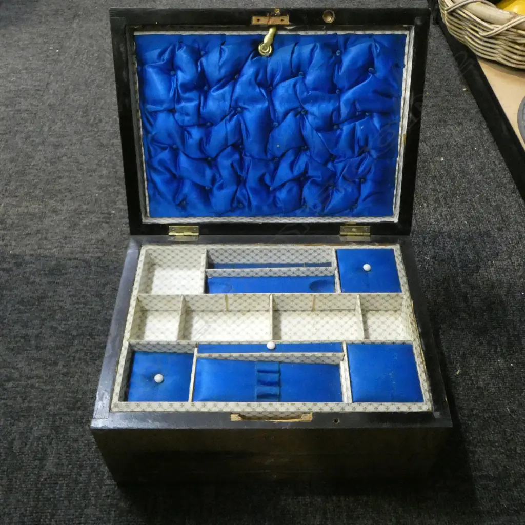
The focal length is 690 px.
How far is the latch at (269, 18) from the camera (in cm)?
64.5
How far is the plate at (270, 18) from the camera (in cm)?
64.5
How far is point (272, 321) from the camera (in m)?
0.647
